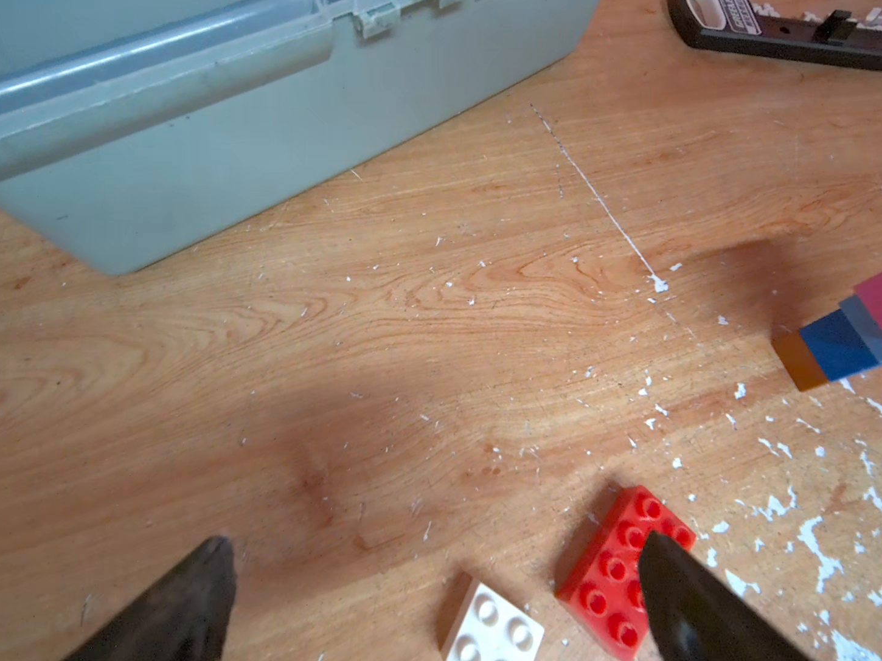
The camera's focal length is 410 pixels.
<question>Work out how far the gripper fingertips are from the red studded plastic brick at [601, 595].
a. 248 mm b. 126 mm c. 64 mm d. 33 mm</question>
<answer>b.</answer>
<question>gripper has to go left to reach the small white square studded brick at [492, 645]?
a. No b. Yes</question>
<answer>a.</answer>
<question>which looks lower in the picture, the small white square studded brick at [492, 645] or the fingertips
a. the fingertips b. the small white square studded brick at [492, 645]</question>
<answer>b.</answer>
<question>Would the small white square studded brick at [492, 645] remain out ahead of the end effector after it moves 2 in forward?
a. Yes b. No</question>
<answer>b.</answer>
